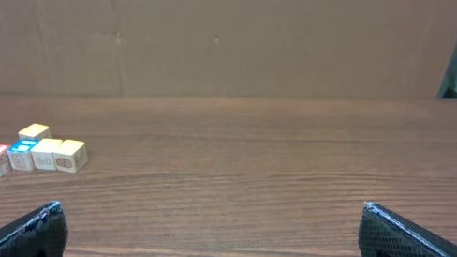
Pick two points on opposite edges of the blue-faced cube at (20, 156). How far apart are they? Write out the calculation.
Actual size ≈ 4.0 cm
Edges: (19, 169), (23, 139)
Size in pixels = √((23 − 19)² + (169 − 139)²) = 30 px
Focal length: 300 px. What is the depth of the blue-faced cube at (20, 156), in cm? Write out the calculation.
Distance from the camera = focal length × actual size ÷ size in pixels = 300 × 4.0 ÷ 30 = 40.0 cm
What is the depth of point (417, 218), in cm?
34.0
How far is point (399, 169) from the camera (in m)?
0.420
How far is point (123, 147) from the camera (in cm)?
46.3
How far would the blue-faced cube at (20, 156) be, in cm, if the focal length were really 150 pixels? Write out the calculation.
Distance from the camera = focal length × actual size ÷ size in pixels = 150 × 4.0 ÷ 30 = 20.0 cm
